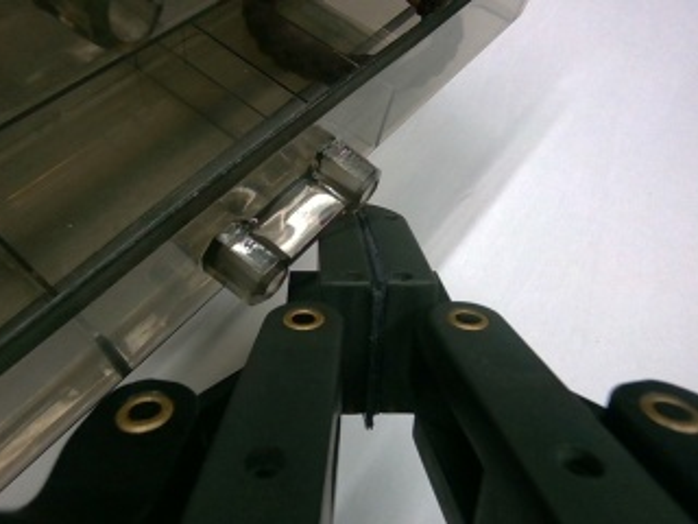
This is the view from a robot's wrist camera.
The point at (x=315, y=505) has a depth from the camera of 1.8in.
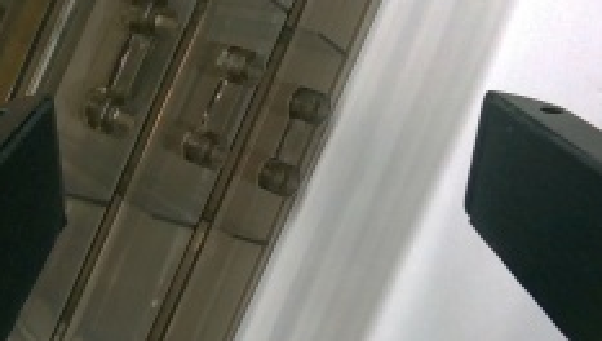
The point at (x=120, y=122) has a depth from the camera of 5.0in.
